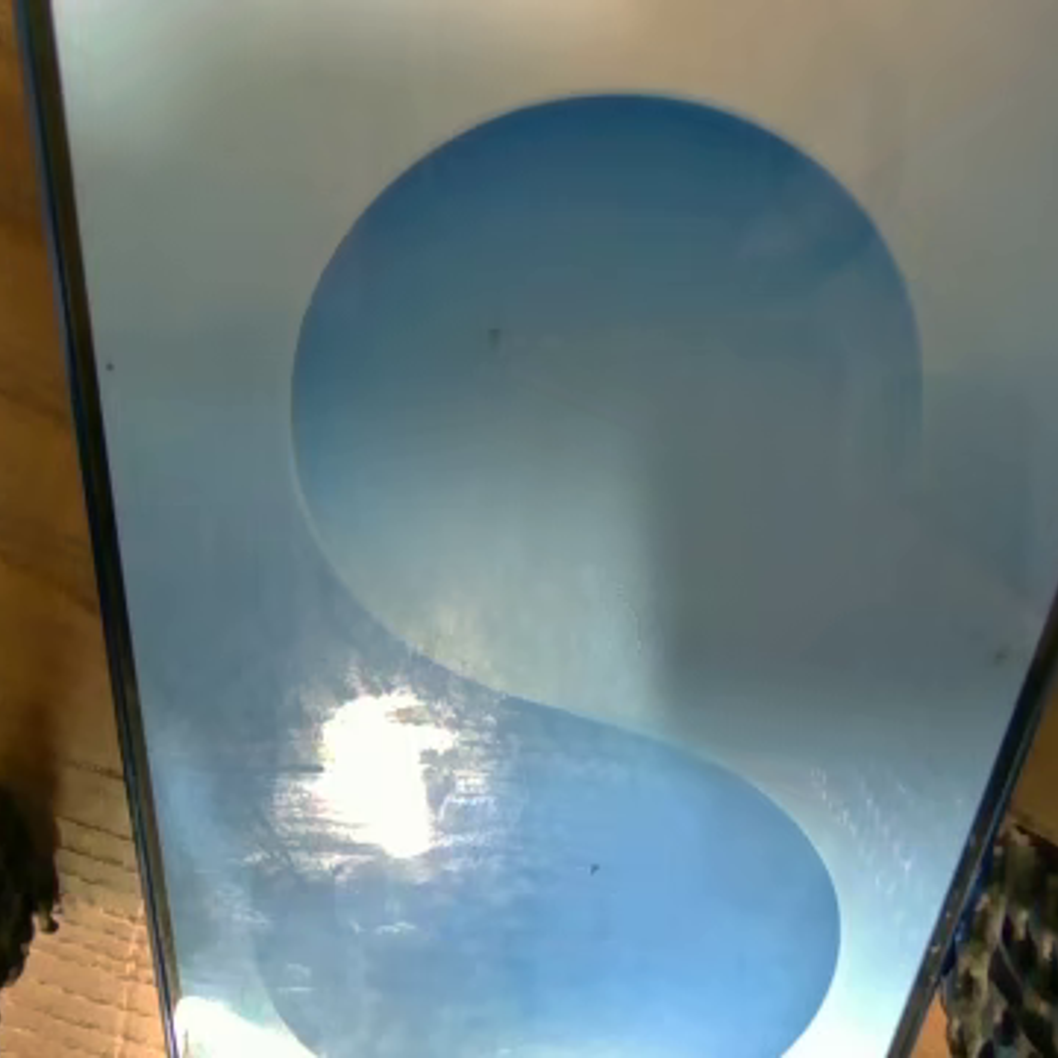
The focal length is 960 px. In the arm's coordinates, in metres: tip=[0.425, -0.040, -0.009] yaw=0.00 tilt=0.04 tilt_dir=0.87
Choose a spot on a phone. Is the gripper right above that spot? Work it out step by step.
Phone: pixel (630, 312)
Where the gripper would land: (474, 867)
Gap right in the image ≈ 0.011 m
Gap up in the image ≈ 0.055 m
Image right, in the arm's axes = (cos(yaw), sin(yaw)) = (cos(0.00), sin(0.00)) = (1.000, 0.000)
Image up, in the arm's axes = (-sin(yaw), cos(yaw)) = (0.000, 1.000)
Move = gap right × image right + gap up × image up = 0.011 × (1.000, 0.000) + 0.055 × (0.000, 1.000) = (0.011, 0.055) m
Goal = tip + move = (0.425, -0.040) + (0.011, 0.055) = (0.436, 0.015) m
Distance to move = √(0.011² + 0.055²) = 0.056 m
Lined up (within 0.02 m)? 0.056 ≥ 0.02, so no
